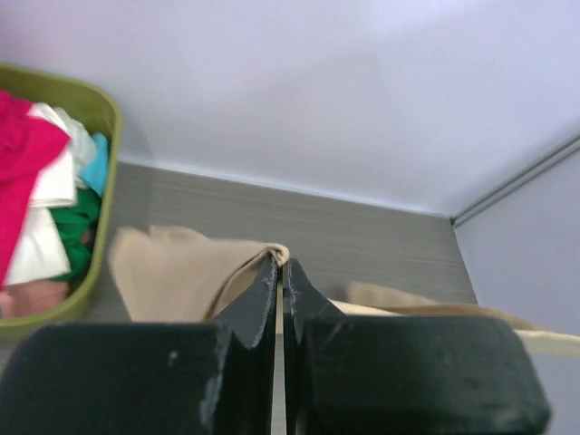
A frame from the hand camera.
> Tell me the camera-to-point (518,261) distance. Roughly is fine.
0.87 m
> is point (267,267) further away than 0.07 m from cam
yep
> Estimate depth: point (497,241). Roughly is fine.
0.93 m
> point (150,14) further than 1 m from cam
nope
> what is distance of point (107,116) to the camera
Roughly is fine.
0.57 m
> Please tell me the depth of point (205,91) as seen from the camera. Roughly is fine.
0.59 m
